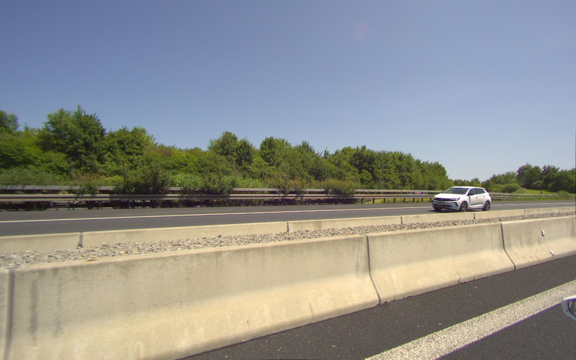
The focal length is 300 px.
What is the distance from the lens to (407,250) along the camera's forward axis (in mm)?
4271

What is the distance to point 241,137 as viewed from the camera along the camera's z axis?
60179 mm

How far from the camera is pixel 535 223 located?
6.45 meters

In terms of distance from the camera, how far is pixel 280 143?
6381 centimetres

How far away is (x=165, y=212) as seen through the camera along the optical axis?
1335 cm

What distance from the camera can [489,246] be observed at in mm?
5380

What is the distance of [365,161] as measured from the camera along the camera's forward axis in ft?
227

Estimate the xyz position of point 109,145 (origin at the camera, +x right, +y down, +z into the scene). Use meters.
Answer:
(-23.28, -4.51, 37.93)

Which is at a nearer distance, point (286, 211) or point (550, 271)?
point (550, 271)

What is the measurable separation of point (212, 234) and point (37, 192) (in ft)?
45.4

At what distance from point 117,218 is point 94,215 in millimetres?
1650

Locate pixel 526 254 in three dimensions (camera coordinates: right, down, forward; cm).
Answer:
(471, 139, 589)

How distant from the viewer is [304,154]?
56.7 meters

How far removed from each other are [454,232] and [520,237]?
92.6 inches

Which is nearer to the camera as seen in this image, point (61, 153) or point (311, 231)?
point (311, 231)

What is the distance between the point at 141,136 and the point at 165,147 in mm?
3416

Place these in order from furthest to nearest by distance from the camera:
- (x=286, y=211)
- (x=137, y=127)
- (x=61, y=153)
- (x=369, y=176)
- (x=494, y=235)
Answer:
1. (x=369, y=176)
2. (x=137, y=127)
3. (x=61, y=153)
4. (x=286, y=211)
5. (x=494, y=235)

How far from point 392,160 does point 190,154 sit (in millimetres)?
53938

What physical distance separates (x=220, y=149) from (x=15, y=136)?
24.1 metres

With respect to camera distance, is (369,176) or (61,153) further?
(369,176)

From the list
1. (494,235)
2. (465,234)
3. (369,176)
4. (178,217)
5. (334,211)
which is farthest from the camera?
(369,176)

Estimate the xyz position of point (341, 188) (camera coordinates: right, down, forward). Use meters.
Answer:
(3.99, 0.45, 23.14)

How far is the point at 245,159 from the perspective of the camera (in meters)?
49.7
